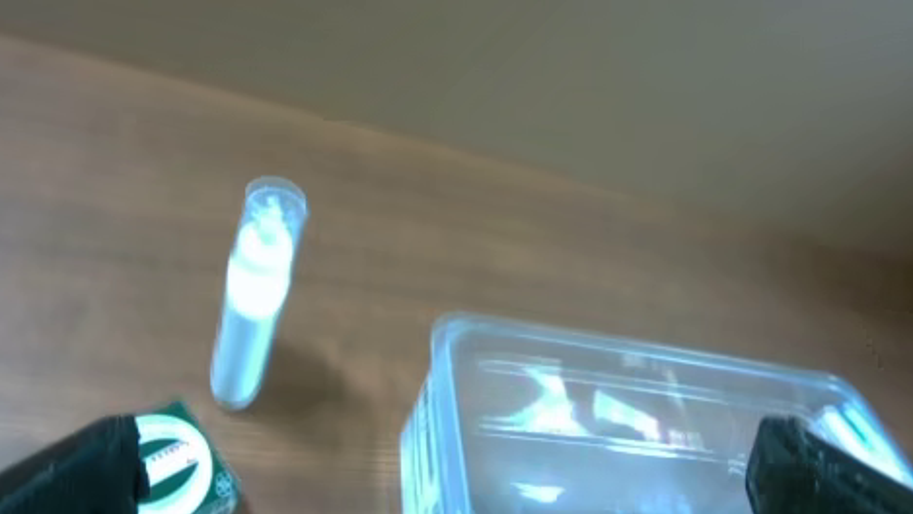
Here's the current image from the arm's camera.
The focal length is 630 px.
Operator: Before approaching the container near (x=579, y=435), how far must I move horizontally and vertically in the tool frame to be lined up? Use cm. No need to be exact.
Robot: Go 9 centimeters right and 26 centimeters down.
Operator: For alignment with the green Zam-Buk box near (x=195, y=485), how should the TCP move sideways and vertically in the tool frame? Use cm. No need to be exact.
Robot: Shift 12 centimeters left and 17 centimeters down.
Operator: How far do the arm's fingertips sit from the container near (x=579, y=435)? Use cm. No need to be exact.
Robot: 38 centimeters, roughly.
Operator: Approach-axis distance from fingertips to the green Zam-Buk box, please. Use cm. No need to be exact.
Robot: Around 15 centimeters forward.
